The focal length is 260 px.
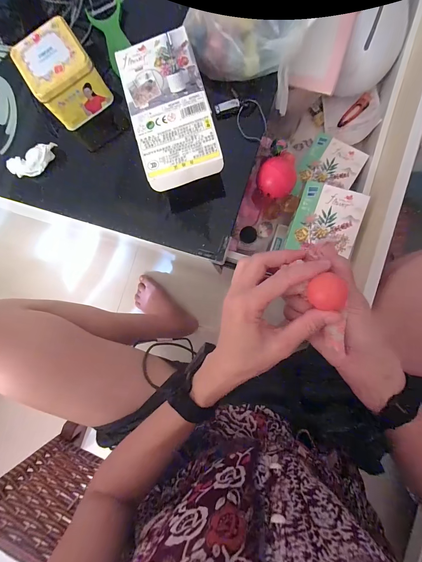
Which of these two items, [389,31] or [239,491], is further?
[389,31]

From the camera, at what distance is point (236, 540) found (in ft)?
0.66

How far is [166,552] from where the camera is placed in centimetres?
19.2

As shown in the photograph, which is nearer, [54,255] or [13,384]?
[13,384]

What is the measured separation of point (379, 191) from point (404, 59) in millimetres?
259

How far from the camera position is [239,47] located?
0.34 m

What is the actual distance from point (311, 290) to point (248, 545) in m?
0.21

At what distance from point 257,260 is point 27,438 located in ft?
3.06

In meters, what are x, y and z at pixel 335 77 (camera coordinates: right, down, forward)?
(0.202, -0.331, 0.414)

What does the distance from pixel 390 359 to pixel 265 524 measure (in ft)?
0.62

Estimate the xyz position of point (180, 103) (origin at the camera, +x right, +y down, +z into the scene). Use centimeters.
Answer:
(-3.8, -22.6, 32.3)

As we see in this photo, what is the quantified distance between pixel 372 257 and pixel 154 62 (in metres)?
0.40

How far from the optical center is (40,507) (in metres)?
0.47

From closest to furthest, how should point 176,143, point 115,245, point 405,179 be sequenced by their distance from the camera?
point 176,143
point 405,179
point 115,245

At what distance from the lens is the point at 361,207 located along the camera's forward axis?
0.40 m

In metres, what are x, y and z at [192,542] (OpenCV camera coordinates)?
(-0.014, 0.201, 0.196)

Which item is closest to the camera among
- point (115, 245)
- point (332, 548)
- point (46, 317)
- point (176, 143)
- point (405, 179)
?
point (332, 548)

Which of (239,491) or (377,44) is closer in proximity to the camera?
(239,491)

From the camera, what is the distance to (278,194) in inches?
15.76

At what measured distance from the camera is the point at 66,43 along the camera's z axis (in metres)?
0.34

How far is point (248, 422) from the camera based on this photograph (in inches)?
13.99

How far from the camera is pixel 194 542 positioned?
196 millimetres

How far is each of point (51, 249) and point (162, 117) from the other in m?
0.63
